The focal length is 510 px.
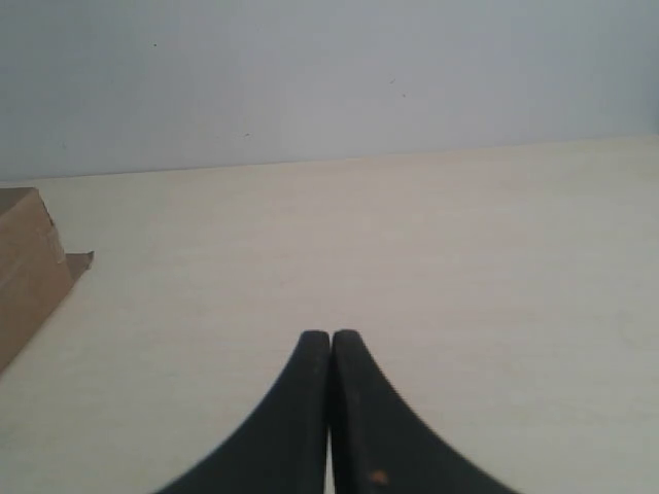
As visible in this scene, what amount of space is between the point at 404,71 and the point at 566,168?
23.7 cm

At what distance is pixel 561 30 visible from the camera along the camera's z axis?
625 mm

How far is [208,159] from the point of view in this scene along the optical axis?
71.2 centimetres

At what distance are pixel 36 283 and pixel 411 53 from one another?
484mm

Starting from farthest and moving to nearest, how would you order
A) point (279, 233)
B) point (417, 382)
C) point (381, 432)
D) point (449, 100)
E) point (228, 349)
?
point (449, 100), point (279, 233), point (228, 349), point (417, 382), point (381, 432)

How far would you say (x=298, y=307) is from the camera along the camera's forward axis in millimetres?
441

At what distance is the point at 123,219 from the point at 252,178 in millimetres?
169

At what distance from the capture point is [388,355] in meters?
0.384

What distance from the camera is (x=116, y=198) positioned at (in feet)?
2.128

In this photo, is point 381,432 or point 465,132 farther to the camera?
point 465,132

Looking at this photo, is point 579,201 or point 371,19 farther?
point 371,19

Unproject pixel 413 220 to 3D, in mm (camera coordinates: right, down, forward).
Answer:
(93, -7, 553)

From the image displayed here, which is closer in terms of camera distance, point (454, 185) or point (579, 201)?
point (579, 201)

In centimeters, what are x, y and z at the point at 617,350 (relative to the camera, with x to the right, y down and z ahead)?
(21.2, 9.1, 37.6)

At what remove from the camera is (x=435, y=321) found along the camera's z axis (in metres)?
0.413

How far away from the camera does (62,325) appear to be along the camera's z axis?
44.1 centimetres

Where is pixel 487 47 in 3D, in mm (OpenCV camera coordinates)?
(198, -222, 634)

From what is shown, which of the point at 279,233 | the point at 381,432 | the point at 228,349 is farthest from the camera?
the point at 279,233

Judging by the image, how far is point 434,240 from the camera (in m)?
0.517

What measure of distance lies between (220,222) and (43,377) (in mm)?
241

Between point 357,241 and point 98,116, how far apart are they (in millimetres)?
403

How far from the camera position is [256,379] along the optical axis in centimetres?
37.3

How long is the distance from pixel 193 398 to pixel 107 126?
460 mm
